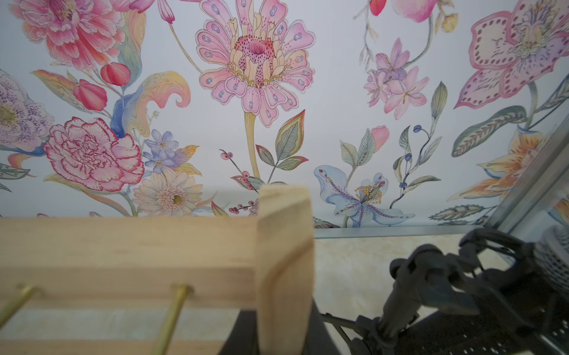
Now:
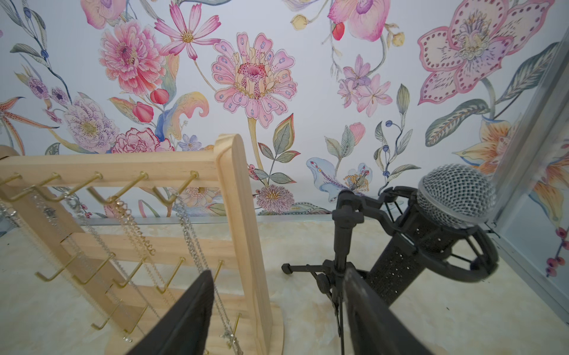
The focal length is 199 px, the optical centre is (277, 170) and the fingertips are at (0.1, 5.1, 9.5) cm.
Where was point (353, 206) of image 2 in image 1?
[445, 275]
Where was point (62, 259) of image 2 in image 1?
out of view
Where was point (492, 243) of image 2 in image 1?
out of view
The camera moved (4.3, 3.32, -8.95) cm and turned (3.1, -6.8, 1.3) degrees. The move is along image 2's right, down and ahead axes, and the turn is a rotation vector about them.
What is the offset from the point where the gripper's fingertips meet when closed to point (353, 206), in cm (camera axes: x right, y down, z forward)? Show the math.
Same point in image 1: (445, 275)
Lens distortion: small
Without the rotation = (445, 275) rotated by (-3.1, 6.8, -1.3) degrees = (500, 299)
Shift in x = 500 − 353 = 147 px
Pixels from centre = 500 − 277 = 223 px
Depth = (focal length × move right − pixels from centre × move ahead) ÷ shift = (199 × 4.3 − 223 × (-8.95)) ÷ 147 = (855.7 − (-1995.85)) ÷ 147 = 2851.55 ÷ 147 = 19.4 cm
Right of the camera ≈ 7.4 cm
Down from the camera ≈ 3.3 cm
From the fingertips = (right, down, depth) − fingertips = (7.4, 3.3, 19.4) − (0.1, 5.1, 9.5) = (7.3, -1.8, 9.9) cm
Between the fingers? no
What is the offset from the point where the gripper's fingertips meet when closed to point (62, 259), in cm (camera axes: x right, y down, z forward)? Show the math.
Same point in image 1: out of view, so can't triangulate
Depth ≈ 20.9 cm
Right of the camera ≈ -22.7 cm
Down from the camera ≈ 8.8 cm
From the fingertips = (right, down, depth) − fingertips = (-22.7, 8.8, 20.9) − (0.1, 5.1, 9.5) = (-22.8, 3.7, 11.4) cm
Between the fingers? no
